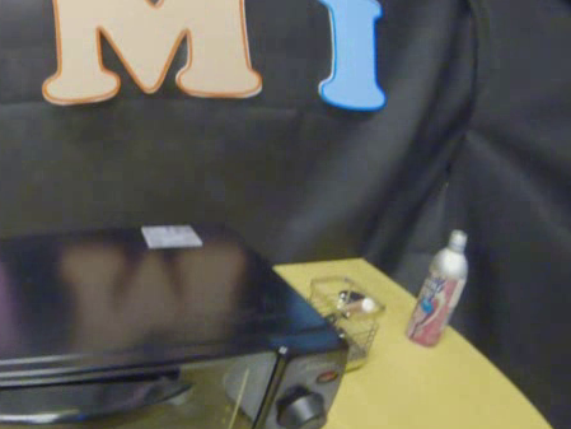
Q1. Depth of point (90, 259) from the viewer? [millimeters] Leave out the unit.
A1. 277

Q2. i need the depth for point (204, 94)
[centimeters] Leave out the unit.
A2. 63.2

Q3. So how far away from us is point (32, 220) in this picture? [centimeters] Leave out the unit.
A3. 55.7

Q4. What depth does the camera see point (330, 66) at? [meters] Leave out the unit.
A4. 0.730

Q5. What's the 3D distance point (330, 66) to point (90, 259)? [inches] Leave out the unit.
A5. 24.5

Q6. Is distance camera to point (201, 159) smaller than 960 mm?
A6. Yes.

